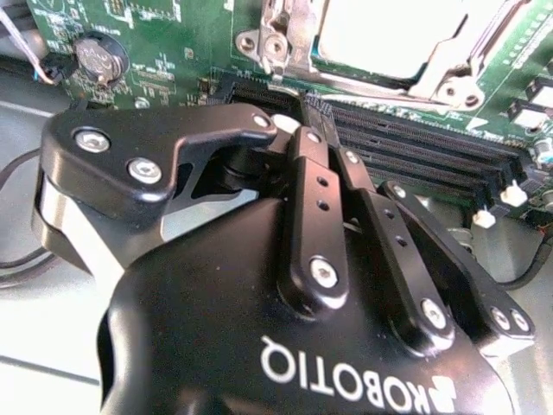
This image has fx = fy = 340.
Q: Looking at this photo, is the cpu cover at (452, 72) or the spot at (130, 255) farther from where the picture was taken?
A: cpu cover at (452, 72)
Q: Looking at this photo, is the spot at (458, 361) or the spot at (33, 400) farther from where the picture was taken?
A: spot at (33, 400)
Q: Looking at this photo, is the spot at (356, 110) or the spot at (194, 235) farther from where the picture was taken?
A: spot at (356, 110)
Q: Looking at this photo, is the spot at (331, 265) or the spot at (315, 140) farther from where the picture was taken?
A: spot at (315, 140)
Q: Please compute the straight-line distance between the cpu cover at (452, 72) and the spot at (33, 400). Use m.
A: 0.184
